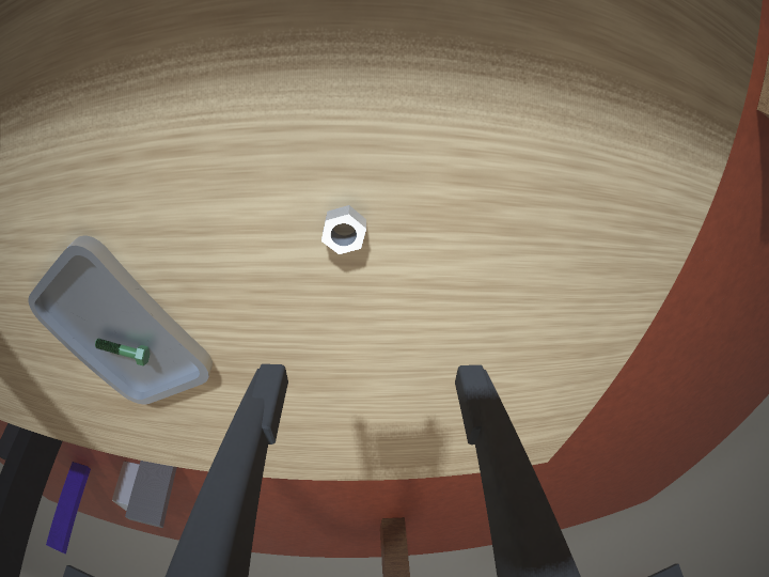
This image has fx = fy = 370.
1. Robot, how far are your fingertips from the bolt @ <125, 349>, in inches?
Approx. 8.3 in
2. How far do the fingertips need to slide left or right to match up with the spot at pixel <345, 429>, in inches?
Left by 1.1 in
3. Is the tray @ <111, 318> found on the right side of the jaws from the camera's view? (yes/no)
No
